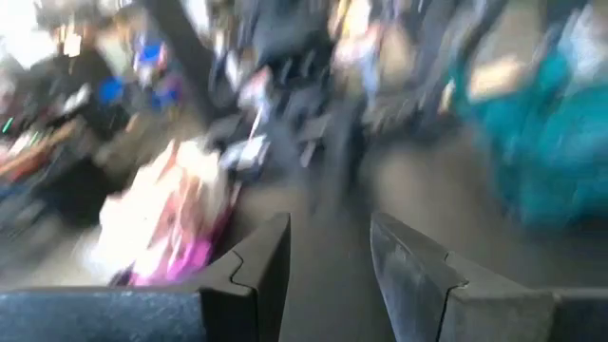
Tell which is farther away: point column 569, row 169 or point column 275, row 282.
Point column 569, row 169.
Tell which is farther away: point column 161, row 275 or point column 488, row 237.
Point column 161, row 275.
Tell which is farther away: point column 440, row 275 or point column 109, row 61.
Point column 109, row 61.
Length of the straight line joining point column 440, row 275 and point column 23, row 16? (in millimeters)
5152 mm.
